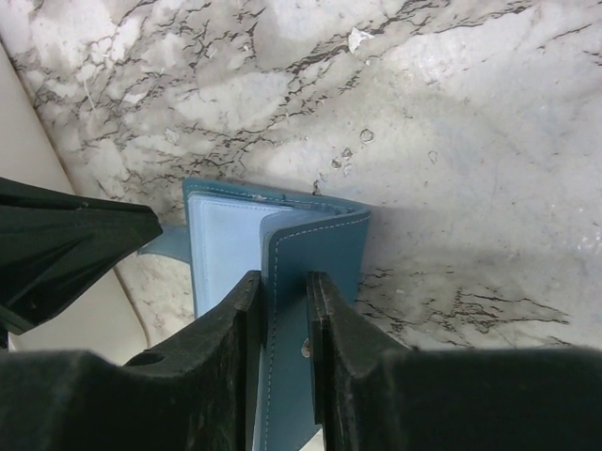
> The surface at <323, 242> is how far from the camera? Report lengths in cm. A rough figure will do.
15 cm or so.
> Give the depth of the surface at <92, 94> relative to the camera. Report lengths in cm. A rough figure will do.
26 cm or so.
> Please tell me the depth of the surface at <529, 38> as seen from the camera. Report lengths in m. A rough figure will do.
Around 0.13 m.
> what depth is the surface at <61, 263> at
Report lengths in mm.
It's about 204 mm away.
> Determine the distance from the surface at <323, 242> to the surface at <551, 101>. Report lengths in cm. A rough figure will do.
Around 9 cm, point to point.
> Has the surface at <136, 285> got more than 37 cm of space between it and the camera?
no
